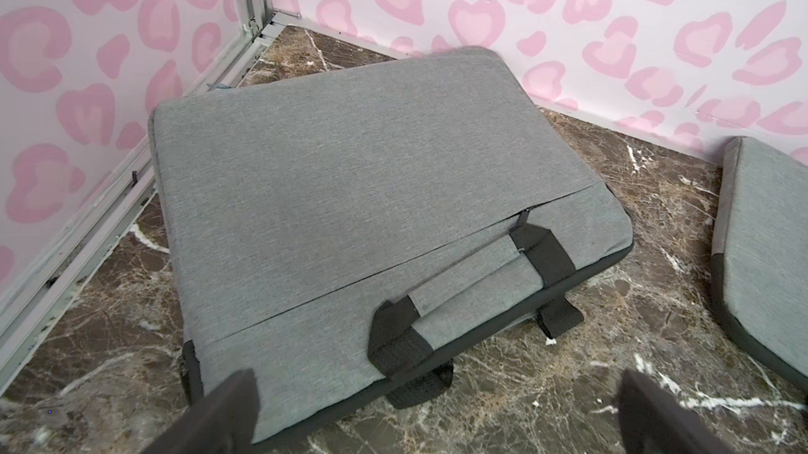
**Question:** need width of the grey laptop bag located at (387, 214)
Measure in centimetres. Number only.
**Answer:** 39.9

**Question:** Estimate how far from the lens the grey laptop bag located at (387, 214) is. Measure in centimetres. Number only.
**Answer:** 32.0

